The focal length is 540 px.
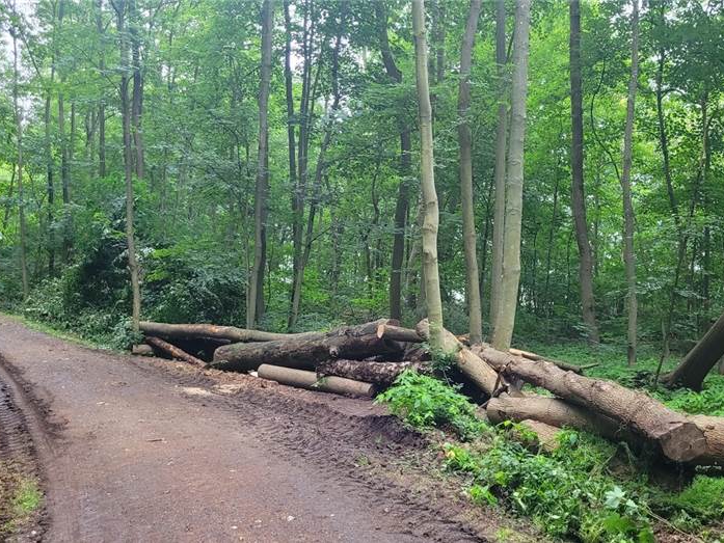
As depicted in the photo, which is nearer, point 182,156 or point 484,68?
point 484,68

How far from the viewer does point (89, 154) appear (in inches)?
1115

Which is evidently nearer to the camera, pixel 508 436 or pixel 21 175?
pixel 508 436

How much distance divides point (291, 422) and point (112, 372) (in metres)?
5.74

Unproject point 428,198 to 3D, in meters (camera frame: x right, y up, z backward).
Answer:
(1.10, 1.19, -8.78)

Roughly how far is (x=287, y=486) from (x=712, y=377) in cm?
994

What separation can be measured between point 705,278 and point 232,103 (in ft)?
52.1

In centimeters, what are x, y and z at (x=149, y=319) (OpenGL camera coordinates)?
(-639, -144, -1653)

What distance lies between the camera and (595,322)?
1740cm

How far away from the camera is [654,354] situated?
52.6 ft

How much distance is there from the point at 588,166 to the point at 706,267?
7618 mm

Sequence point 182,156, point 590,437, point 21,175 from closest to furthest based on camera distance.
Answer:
1. point 590,437
2. point 182,156
3. point 21,175

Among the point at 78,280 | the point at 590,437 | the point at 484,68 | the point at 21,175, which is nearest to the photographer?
the point at 590,437

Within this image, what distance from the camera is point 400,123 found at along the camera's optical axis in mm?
15315

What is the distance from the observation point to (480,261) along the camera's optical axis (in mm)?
21397

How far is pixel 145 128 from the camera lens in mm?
20715

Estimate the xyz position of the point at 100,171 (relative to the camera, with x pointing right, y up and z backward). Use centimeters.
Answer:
(-1176, 450, -2486)

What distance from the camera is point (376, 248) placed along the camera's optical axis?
24.9 meters

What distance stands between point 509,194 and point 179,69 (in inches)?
606

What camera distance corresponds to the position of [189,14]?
19.4 m

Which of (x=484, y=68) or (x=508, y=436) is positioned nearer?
(x=508, y=436)

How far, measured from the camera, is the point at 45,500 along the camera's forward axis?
5090mm

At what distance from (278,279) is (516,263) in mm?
13984
